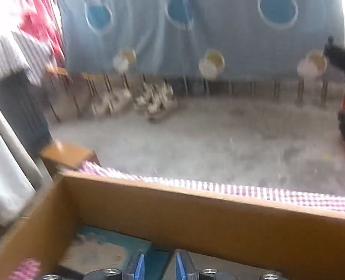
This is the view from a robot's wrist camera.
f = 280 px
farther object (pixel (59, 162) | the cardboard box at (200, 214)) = pixel (59, 162)
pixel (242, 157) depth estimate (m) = 1.2
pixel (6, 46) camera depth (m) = 1.1
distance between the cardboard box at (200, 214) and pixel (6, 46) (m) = 1.3
